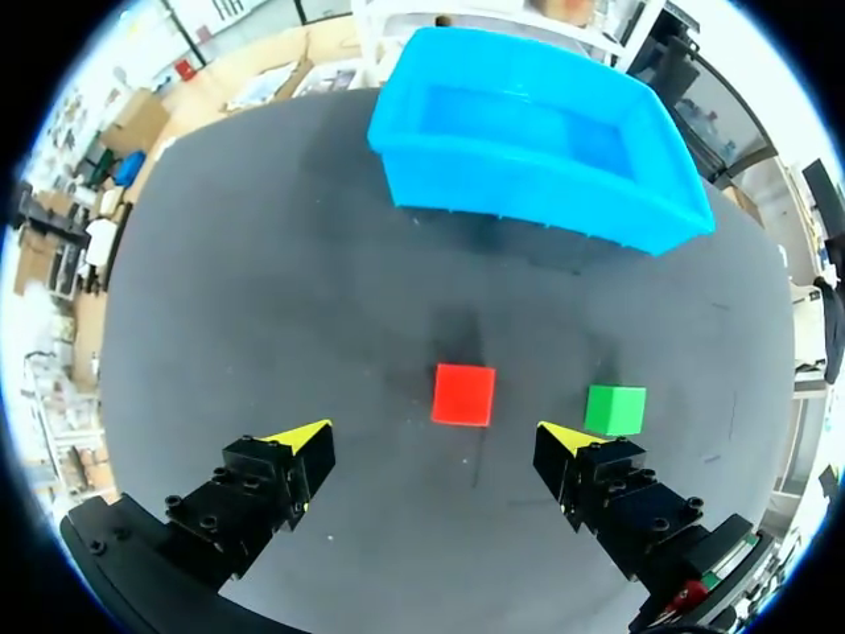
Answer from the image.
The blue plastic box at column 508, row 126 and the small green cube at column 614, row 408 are 23.1 cm apart.
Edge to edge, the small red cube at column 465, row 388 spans 2.9 cm.
